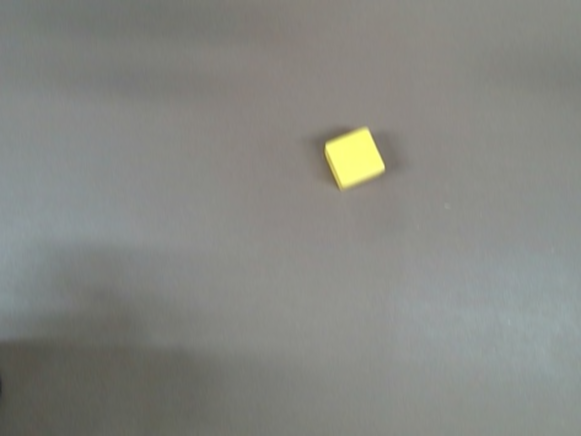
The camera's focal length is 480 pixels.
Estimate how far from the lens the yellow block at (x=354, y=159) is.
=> 498 millimetres
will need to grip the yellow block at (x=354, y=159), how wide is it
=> 54 millimetres
